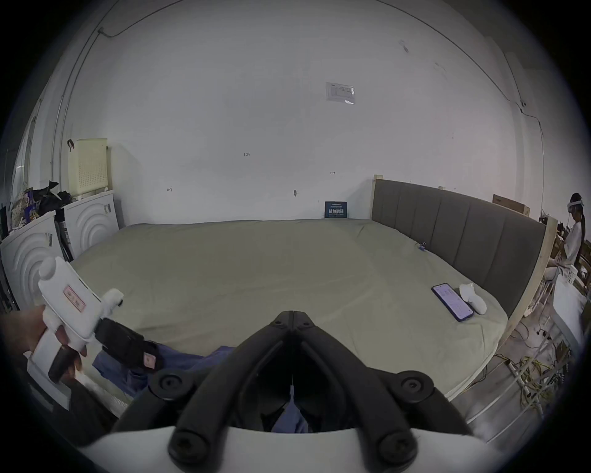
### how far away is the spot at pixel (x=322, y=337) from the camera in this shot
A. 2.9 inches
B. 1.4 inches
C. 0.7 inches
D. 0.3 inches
A.

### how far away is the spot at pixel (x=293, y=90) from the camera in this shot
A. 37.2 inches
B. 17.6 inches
A.

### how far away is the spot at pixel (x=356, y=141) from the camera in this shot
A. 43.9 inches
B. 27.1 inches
A.

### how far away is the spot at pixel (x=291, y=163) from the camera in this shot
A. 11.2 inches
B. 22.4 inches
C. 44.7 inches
C.

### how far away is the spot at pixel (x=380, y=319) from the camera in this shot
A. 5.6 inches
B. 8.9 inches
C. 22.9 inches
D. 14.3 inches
D.

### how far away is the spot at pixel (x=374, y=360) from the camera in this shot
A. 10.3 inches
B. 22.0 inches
A.

